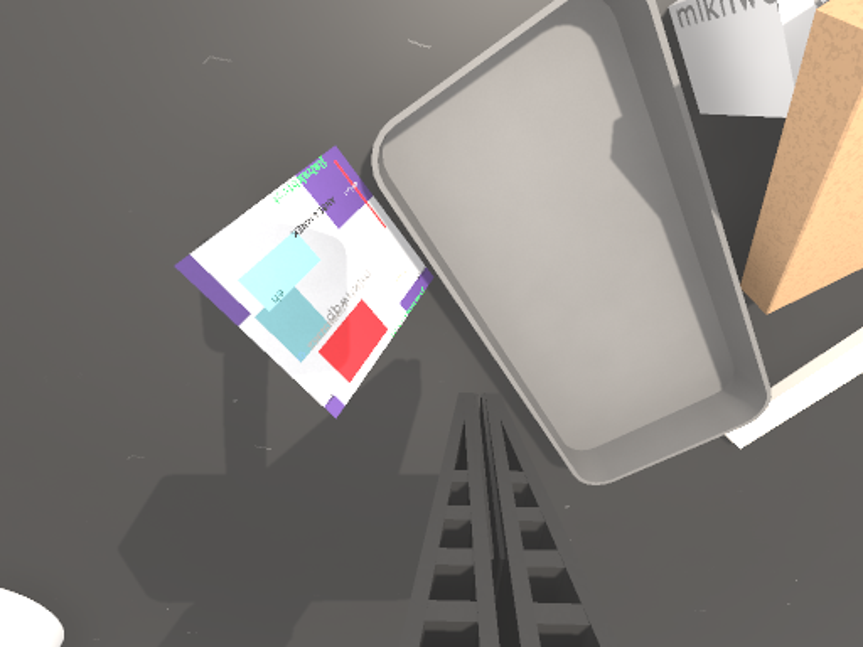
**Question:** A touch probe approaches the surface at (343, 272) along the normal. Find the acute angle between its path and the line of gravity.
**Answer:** ~56°

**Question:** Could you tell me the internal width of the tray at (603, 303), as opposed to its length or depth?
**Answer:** ~8.1 centimeters

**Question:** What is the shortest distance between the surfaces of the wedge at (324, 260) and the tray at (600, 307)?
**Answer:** ~0.5 centimeters

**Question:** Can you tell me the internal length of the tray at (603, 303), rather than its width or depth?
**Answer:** ~17.0 centimeters

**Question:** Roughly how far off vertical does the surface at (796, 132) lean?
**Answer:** ~0°

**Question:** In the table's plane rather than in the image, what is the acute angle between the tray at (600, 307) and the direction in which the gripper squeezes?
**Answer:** ~57°

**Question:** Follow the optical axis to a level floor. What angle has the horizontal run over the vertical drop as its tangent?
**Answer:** ~28°

